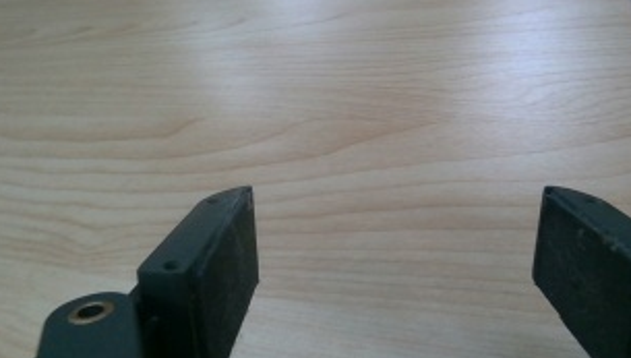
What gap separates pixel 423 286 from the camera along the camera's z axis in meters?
0.130

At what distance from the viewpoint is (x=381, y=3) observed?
261mm

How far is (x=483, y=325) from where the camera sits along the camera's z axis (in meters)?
0.117

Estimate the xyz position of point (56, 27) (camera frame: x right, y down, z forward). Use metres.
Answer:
(-0.182, -0.107, 0.341)

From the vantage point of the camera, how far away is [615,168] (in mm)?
141

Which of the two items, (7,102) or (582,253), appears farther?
(7,102)

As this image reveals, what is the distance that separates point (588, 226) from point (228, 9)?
0.902ft

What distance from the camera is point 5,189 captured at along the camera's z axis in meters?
0.214

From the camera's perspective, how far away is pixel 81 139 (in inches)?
9.02

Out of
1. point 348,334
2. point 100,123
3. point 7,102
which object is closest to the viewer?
point 348,334

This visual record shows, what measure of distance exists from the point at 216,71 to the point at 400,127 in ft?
0.374

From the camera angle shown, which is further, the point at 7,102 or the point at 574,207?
the point at 7,102

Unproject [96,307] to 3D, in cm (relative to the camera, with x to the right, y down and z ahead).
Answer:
(-3.2, 1.9, 7.0)

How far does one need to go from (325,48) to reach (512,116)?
0.108m

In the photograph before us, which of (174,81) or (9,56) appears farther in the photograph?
(9,56)

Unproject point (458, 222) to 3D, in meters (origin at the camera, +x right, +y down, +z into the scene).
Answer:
(0.047, 0.014, 0.142)

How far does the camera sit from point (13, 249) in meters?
0.184

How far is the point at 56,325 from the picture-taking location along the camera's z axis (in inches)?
2.56

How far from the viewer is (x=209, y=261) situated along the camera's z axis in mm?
73

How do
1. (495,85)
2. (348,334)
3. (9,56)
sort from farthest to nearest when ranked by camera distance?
(9,56) → (495,85) → (348,334)

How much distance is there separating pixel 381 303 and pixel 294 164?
0.234 ft

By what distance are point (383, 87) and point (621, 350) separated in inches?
6.07
